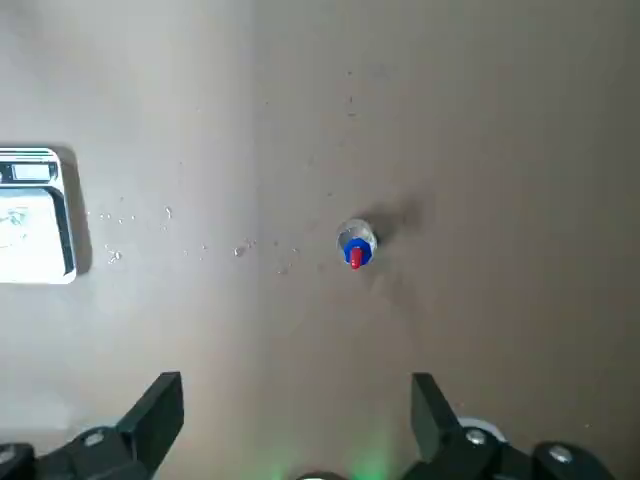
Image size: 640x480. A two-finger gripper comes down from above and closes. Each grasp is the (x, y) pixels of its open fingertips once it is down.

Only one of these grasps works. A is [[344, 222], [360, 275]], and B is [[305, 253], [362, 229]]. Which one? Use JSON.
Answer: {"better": "A", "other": "slips"}

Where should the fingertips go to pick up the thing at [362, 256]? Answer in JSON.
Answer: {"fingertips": [[333, 254], [379, 242]]}

